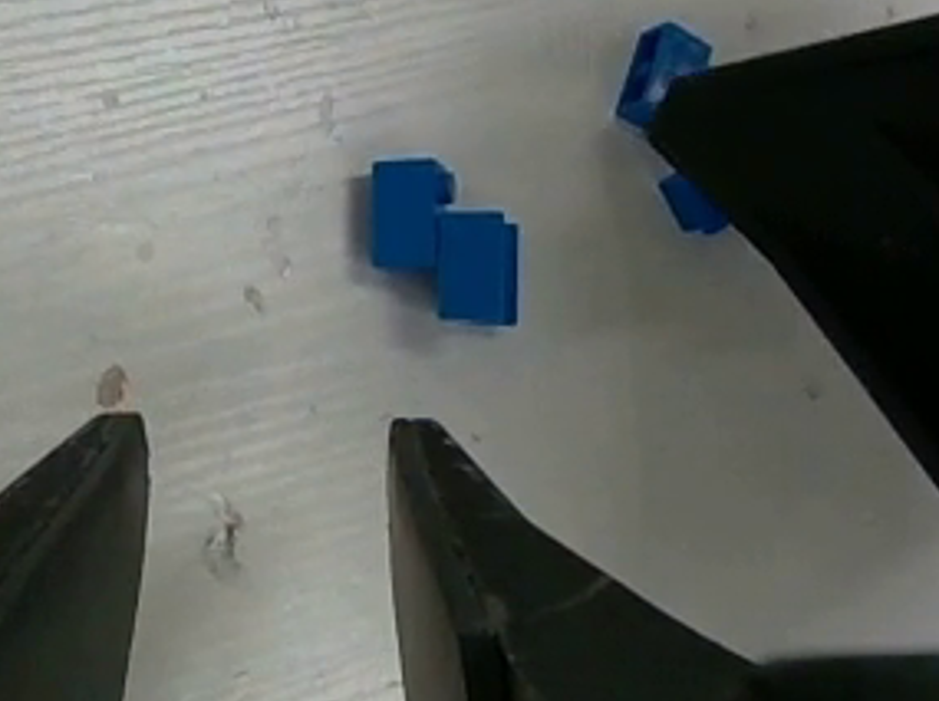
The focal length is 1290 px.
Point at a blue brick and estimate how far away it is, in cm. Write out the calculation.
Position in the image: (410, 189)
Edges: (411, 159), (411, 268)
Span in pixels = 268 − 159 = 109 px
True span ≈ 1.6 cm
Depth = focal length × true span ÷ span in pixels = 1290 × 1.6 ÷ 109 = 18.9 cm
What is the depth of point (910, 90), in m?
0.16
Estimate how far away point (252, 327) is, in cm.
18.8
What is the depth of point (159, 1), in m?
0.19
